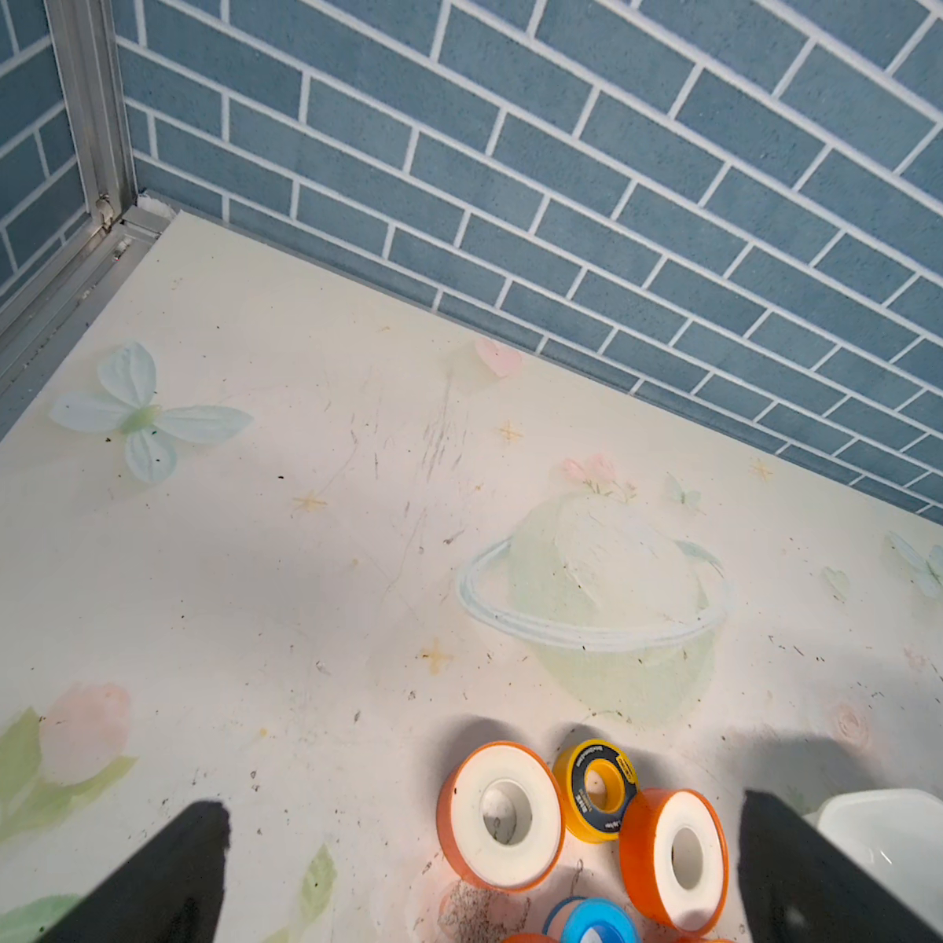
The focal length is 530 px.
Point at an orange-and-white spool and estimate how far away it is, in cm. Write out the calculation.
Pixel: (499, 797)
Endpoints: (437, 816), (561, 816)
Size in the image = 561 − 437 = 124 px
Actual size ≈ 7.5 cm
Distance from the camera = focal length × actual size / size in the image = 530 × 7.5 / 124 = 32.1 cm
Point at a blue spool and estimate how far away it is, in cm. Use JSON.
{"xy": [599, 915], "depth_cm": 29.9}
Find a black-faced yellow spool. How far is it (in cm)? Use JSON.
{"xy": [593, 771], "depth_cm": 35.7}
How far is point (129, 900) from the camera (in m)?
0.07
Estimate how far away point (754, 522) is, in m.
0.57
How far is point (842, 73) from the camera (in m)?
0.39
